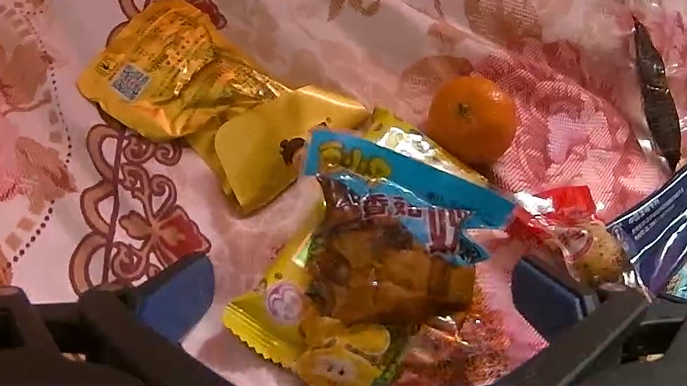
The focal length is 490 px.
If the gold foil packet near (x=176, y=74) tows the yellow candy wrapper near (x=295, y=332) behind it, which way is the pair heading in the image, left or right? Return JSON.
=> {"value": "left"}
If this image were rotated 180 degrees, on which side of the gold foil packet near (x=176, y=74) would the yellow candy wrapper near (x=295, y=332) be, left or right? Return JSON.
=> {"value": "left"}
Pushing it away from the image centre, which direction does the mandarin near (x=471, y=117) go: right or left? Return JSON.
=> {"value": "right"}
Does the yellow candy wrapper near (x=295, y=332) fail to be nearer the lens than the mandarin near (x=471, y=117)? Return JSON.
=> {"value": "no"}
